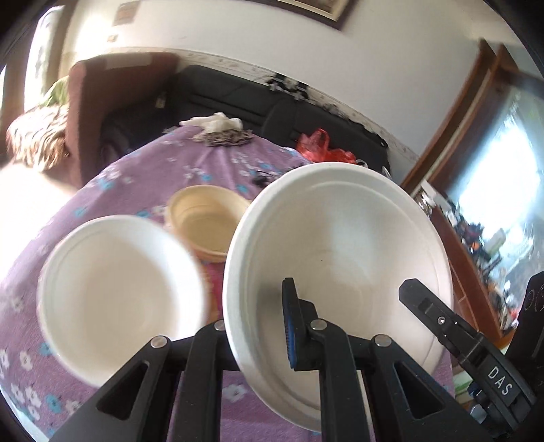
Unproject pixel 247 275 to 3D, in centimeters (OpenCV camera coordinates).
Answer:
(-1.0, 2.0, 8.6)

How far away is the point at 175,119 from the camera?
1.27m

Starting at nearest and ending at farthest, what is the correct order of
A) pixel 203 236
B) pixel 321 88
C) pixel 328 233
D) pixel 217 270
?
pixel 328 233 < pixel 217 270 < pixel 203 236 < pixel 321 88

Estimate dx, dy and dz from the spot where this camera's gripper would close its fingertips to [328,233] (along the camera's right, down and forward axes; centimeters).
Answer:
(4.1, -3.2, 1.1)

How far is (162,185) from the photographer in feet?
1.12

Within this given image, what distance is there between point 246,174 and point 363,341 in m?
0.46

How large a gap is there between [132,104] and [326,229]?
1583mm

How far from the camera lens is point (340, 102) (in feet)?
4.54

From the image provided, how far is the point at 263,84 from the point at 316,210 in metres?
1.58

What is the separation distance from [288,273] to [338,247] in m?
0.04

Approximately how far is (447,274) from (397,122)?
1.88 meters

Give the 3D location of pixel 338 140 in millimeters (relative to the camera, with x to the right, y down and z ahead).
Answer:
(485, -632, 1341)

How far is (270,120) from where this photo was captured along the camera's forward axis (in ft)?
4.25

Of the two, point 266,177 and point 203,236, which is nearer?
point 203,236

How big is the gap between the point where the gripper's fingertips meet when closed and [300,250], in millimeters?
29

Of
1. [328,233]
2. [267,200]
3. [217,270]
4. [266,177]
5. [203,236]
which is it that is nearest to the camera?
[267,200]

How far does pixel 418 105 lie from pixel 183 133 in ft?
6.23

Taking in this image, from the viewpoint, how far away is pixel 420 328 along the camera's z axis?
4.04 inches

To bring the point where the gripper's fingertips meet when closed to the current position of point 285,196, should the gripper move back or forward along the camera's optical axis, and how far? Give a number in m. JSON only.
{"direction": "back", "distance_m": 0.019}

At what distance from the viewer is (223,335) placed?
0.238ft

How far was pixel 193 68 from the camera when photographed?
116.8cm

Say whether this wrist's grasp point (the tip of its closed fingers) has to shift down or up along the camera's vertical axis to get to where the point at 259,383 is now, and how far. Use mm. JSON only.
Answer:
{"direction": "down", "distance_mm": 22}

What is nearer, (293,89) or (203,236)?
(203,236)

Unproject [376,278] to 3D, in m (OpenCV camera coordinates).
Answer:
(0.083, 0.038, 0.146)

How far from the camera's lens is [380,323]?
0.13 metres

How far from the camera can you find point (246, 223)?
0.307 feet

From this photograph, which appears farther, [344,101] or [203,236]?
[344,101]
